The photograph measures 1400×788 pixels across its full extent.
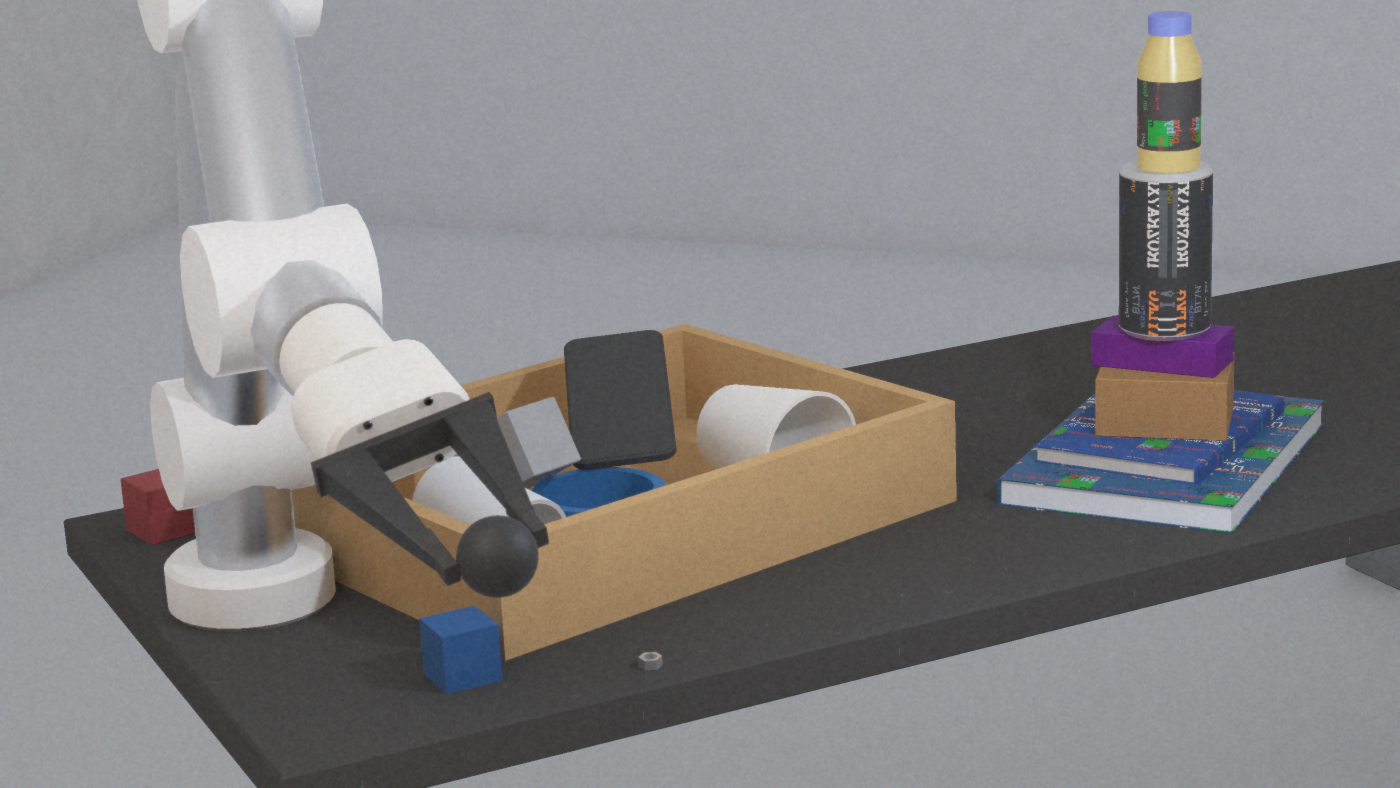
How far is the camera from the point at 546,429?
5.949 ft

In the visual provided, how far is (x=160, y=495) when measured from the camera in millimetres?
1891

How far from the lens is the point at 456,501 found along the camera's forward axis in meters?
1.744

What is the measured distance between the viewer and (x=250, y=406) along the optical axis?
1702 mm

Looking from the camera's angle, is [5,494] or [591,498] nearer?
[591,498]

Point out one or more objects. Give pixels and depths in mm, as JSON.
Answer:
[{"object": "cube", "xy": [153, 510], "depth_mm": 1890}, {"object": "ball", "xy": [497, 556], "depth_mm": 1266}]

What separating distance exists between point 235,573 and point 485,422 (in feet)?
1.432

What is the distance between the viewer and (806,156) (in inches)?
213.99

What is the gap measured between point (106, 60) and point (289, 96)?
431.8cm

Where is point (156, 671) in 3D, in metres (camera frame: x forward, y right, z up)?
(3.515, -0.717, -0.366)

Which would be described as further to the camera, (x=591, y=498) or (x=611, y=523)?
(x=591, y=498)

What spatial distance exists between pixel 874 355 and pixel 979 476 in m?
2.788

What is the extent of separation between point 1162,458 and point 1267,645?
64.10 inches

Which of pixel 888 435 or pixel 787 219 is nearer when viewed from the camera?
pixel 888 435

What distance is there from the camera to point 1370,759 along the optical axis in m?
3.103

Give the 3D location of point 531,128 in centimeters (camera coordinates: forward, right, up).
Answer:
(564.5, -35.7, 56.3)

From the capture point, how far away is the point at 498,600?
165.9cm

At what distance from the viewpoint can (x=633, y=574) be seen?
5.655 ft
